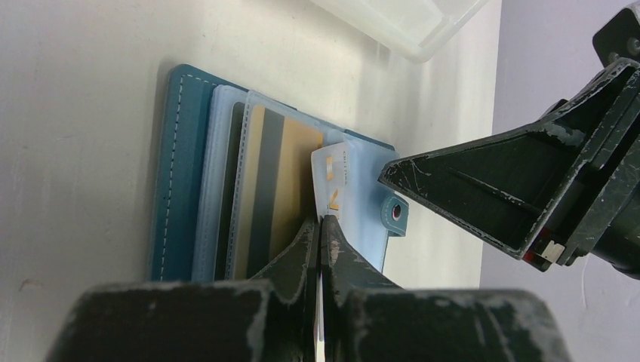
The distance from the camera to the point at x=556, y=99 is fifty-three centimetres.
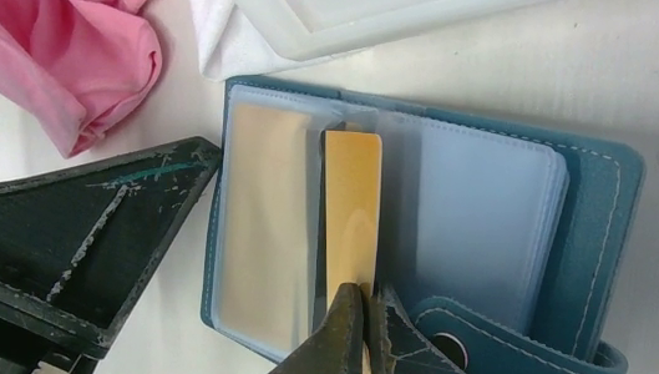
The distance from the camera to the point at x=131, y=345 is twenty-eight centimetres.
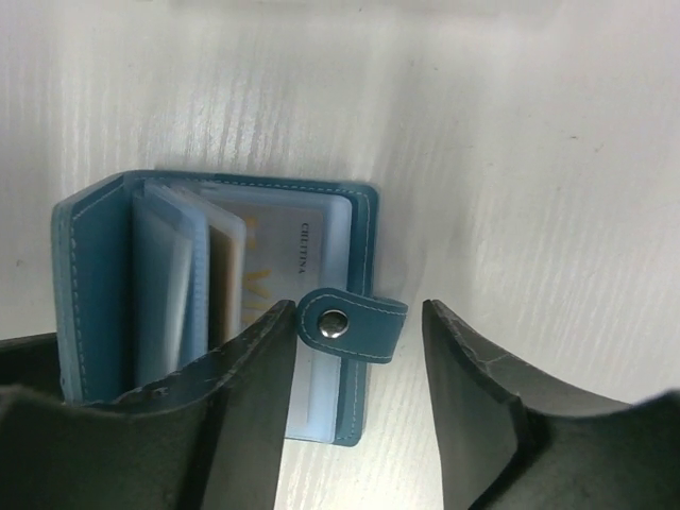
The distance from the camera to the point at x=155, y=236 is eleven centimetres.
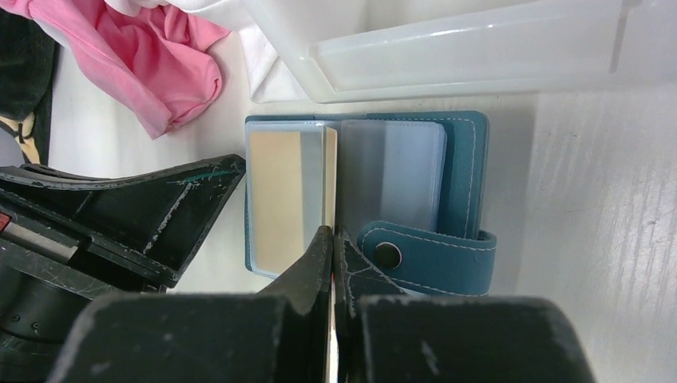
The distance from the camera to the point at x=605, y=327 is thirteen centimetres.
